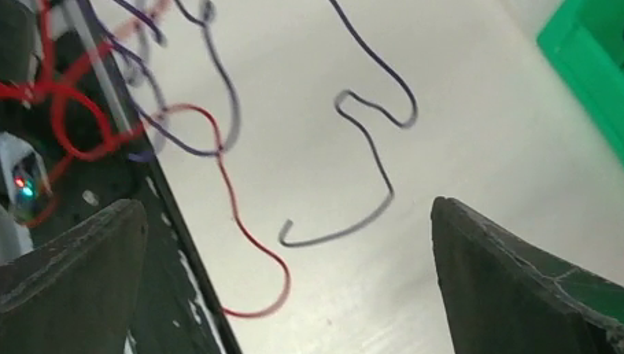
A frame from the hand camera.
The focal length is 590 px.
the spot at pixel [475, 239] camera range - 4.6 in
the spot at pixel [52, 195] camera range - 18.6 in
the spot at pixel [161, 331] camera range - 15.7 in
the spot at pixel [395, 139] camera range - 15.0 in
